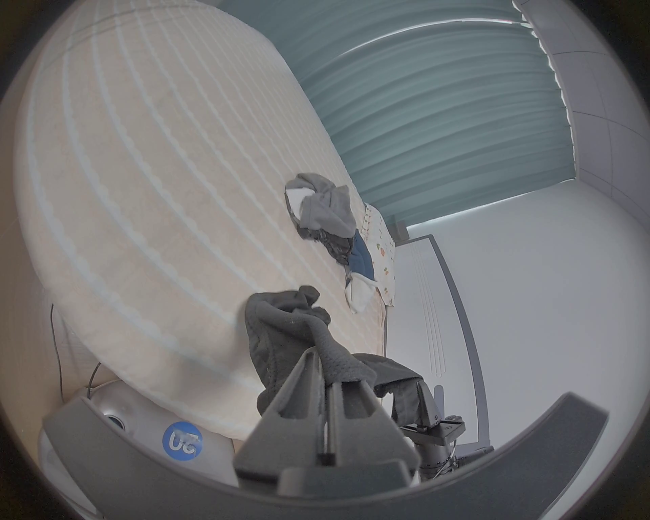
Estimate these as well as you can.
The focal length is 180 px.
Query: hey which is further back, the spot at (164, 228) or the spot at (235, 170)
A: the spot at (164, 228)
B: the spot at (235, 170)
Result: B: the spot at (235, 170)
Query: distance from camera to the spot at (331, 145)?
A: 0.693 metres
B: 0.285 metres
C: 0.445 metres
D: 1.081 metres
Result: D: 1.081 metres
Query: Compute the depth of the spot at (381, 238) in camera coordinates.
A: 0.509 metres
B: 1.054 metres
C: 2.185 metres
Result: B: 1.054 metres
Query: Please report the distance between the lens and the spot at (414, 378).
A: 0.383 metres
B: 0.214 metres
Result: B: 0.214 metres
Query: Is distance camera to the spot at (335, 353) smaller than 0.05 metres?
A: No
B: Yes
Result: A: No
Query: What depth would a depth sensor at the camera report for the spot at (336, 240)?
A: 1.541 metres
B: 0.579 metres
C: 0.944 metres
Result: B: 0.579 metres
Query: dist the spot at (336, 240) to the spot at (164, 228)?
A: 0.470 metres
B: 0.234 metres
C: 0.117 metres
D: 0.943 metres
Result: A: 0.470 metres
